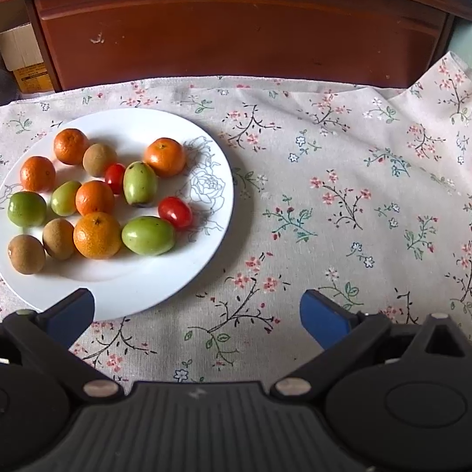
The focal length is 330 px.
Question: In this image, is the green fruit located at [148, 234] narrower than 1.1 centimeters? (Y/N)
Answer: N

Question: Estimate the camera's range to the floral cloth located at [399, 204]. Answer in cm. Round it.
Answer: 25 centimeters

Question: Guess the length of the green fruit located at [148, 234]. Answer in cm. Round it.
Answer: 4 centimeters

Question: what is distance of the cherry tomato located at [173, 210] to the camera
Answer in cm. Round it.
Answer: 23 centimeters

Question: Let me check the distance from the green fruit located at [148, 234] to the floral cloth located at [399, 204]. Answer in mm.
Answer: 217 millimeters

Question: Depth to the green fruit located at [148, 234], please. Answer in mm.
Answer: 214 millimeters

